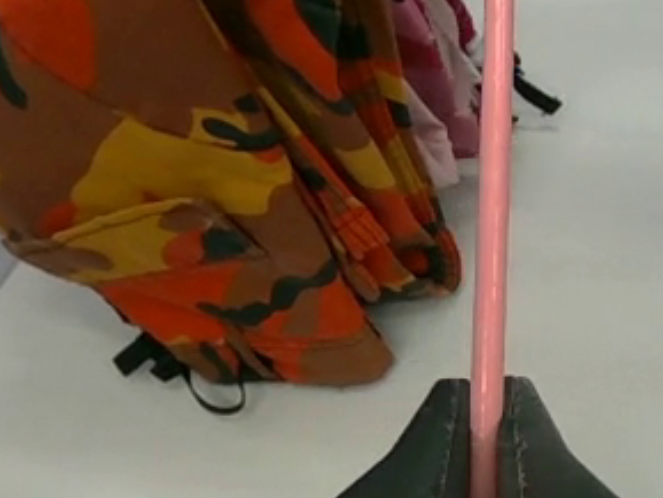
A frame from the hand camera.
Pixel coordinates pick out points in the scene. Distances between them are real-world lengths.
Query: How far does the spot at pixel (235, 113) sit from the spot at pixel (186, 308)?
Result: 0.17 m
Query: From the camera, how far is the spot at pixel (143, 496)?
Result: 0.57 m
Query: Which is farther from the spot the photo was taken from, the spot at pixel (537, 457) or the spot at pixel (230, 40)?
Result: the spot at pixel (230, 40)
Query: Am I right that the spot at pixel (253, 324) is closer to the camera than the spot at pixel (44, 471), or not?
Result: yes
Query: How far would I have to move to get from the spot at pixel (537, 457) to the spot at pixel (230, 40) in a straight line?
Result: 0.31 m
